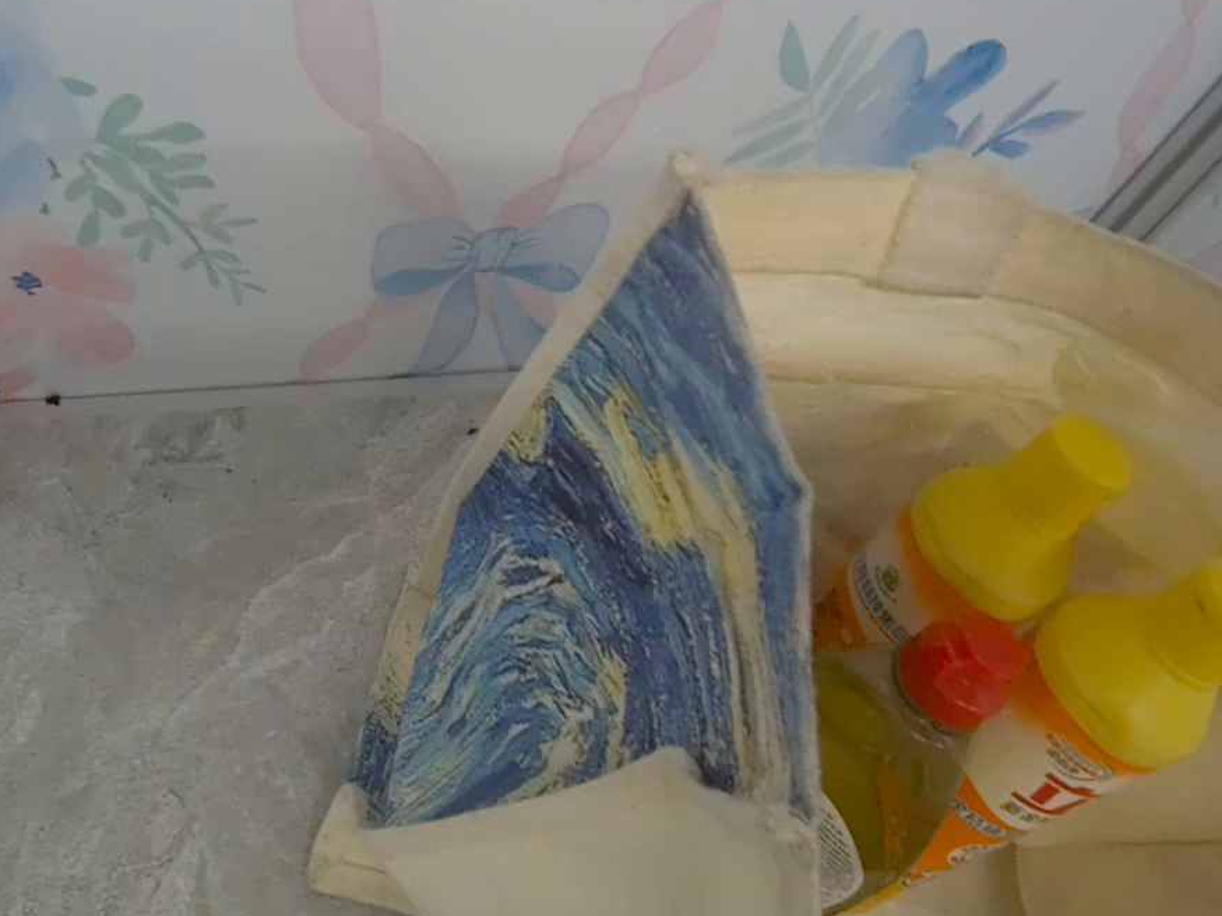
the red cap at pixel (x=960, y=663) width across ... 34 mm
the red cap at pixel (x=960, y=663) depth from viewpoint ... 279 mm
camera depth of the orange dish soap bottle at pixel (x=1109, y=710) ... 290 mm
